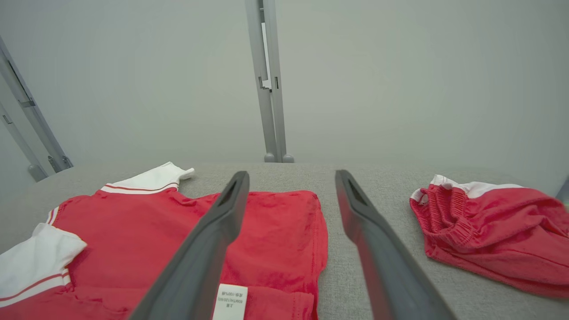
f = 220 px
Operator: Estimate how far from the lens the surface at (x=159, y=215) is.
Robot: 30.6cm.
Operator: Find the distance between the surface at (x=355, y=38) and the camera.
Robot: 57.1cm.
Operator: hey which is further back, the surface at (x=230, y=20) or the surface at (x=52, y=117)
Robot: The surface at (x=52, y=117).
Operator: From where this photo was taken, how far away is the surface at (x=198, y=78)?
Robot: 71.0cm.
